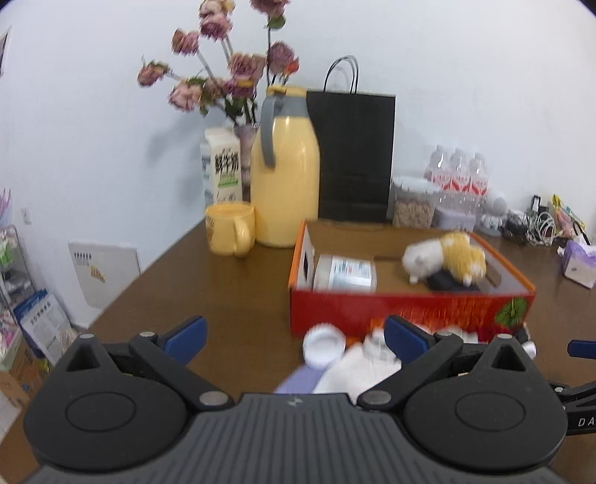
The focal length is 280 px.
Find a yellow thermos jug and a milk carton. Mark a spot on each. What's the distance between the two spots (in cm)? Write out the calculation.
Yellow thermos jug: pixel (284, 157), depth ≈ 48.1 cm
Milk carton: pixel (220, 148), depth ≈ 55.7 cm
Gap across the image ≈ 15.1 cm
Depth gap = 55.7 - 48.1 = 7.6 cm
Total distance = √(gap across the image² + depth gap²) = √(15.1² + 7.6²) = 16.9 cm
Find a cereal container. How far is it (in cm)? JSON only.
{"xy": [417, 195], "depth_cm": 59.8}
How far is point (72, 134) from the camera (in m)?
0.736
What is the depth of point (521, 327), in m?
0.278
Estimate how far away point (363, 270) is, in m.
0.375
